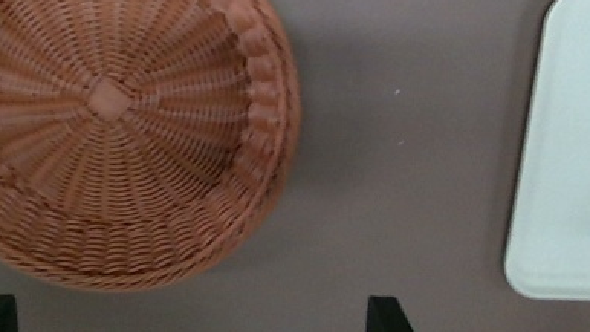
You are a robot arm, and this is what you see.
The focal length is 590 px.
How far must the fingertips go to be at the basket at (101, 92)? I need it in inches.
12.8

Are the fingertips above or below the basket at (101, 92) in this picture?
below

